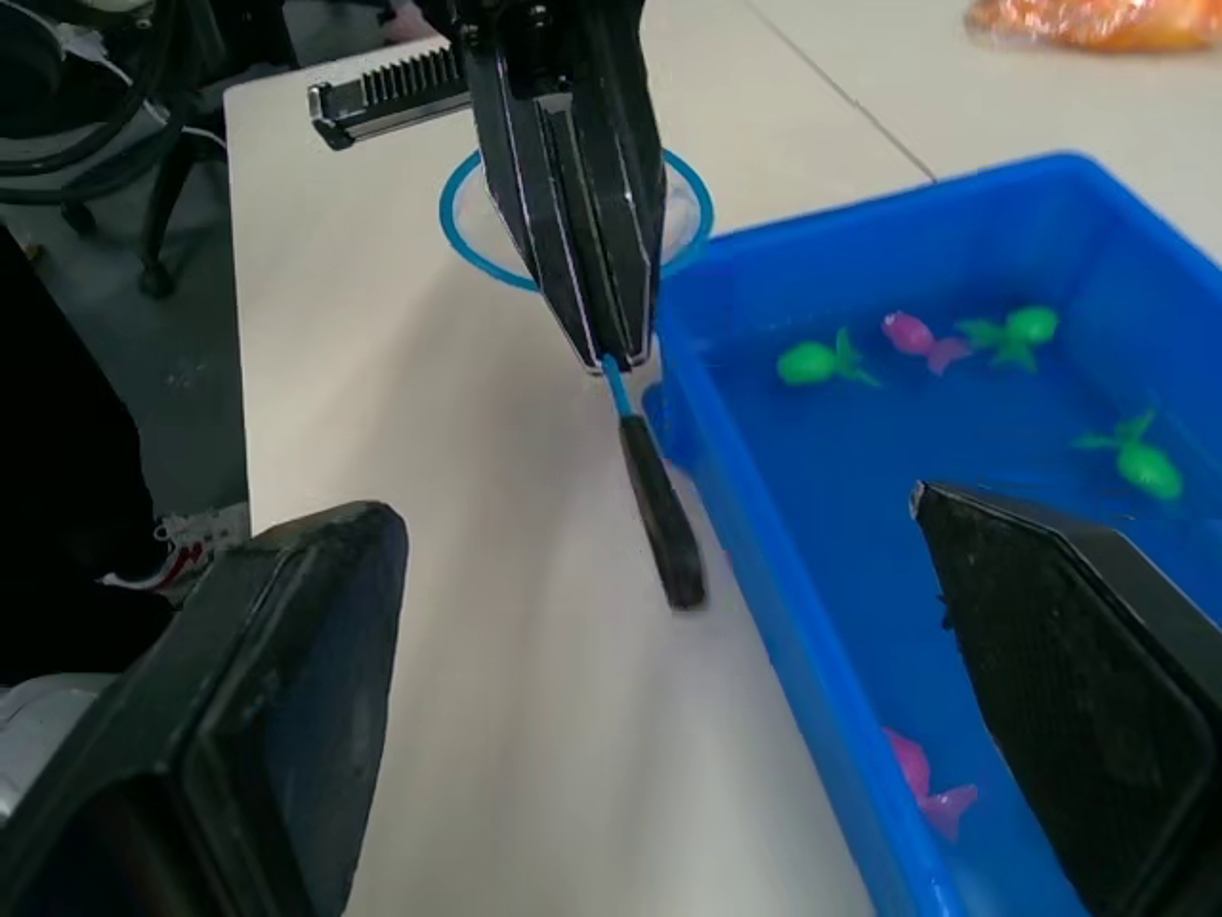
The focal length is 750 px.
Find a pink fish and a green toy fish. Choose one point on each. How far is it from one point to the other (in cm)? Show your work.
Pink fish: pixel (905, 329), depth ≈ 31.6 cm
Green toy fish: pixel (812, 362), depth ≈ 30.8 cm
Offset in the image plane ≈ 4.5 cm
Depth offset = 31.6 - 30.8 = 0.8 cm
Total distance = sqrt(offset in the image plane^2 + depth offset^2) = sqrt(4.5^2 + 0.8^2) = 4.6 cm
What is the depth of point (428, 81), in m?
0.184
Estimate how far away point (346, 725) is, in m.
0.071
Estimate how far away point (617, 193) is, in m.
0.144
